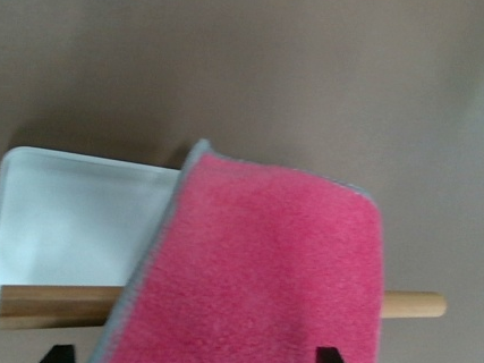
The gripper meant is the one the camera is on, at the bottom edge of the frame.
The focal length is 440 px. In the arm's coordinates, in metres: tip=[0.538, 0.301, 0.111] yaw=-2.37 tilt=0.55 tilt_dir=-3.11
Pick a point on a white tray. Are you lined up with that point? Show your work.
White tray: pixel (73, 221)
Going straight down, the gripper lands at: (197, 358)
Gap right in the image ≈ -0.029 m
Gap up in the image ≈ 0.007 m
Image right, in the arm's axes = (cos(yaw), sin(yaw)) = (cos(-2.37), sin(-2.37)) = (-0.717, -0.697)
Image up, in the arm's axes = (-sin(yaw), cos(yaw)) = (0.697, -0.717)
Move = gap right × image right + gap up × image up = -0.029 × (-0.717, -0.697) + 0.007 × (0.697, -0.717) = (0.026, 0.015) m
New position = tip + move = (0.538, 0.301) + (0.026, 0.015) = (0.564, 0.316) m
Distance to move = √(0.026² + 0.015²) = 0.030 m
Lined up (within 0.02 m)? 0.030 ≥ 0.02, so no
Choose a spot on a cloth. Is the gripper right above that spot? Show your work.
Cloth: pixel (244, 301)
Going straight down, the gripper lands at: (197, 358)
Gap right in the image ≈ 0.022 m
Gap up in the image ≈ 0.014 m
Image right, in the arm's axes = (cos(yaw), sin(yaw)) = (cos(-2.37), sin(-2.37)) = (-0.717, -0.697)
Image up, in the arm's axes = (-sin(yaw), cos(yaw)) = (0.697, -0.717)
Move = gap right × image right + gap up × image up = 0.022 × (-0.717, -0.697) + 0.014 × (0.697, -0.717) = (-0.006, -0.025) m
New position = tip + move = (0.538, 0.301) + (-0.006, -0.025) = (0.532, 0.276) m
Distance to move = √((-0.006)² + (-0.025)²) = 0.026 m
Lined up (within 0.02 m)? 0.026 ≥ 0.02, so no
